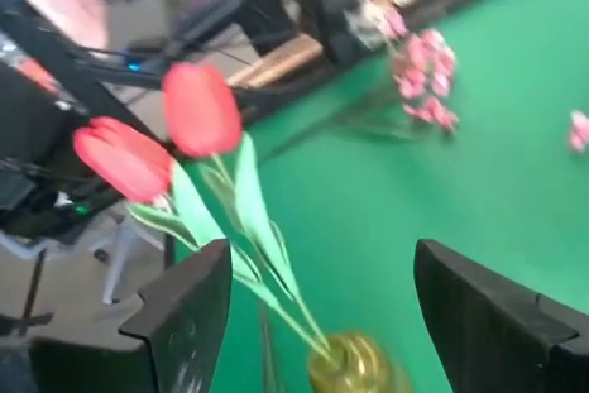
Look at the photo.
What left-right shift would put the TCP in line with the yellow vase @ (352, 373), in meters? 0.035 metres to the right
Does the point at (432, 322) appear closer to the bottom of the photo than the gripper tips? yes
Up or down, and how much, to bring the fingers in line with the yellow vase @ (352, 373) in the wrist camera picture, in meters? 0.167 metres down
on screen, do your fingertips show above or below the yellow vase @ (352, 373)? above
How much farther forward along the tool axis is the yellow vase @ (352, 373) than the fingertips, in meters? 0.128 metres
